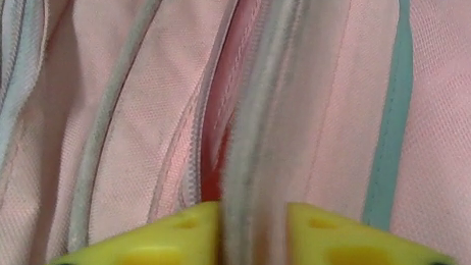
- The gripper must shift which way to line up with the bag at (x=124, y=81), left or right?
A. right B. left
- B.
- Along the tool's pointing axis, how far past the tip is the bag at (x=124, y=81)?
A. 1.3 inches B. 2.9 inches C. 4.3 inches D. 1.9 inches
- D.
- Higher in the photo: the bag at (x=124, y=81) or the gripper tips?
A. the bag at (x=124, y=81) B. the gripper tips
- A.
